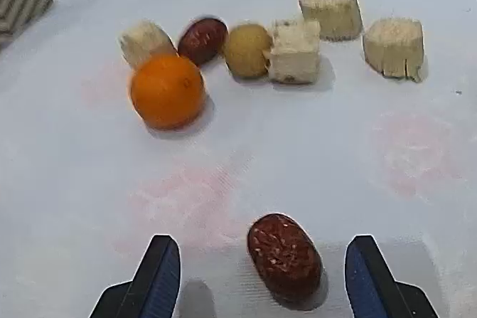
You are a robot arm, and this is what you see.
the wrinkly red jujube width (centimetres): 2
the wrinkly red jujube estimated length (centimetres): 3
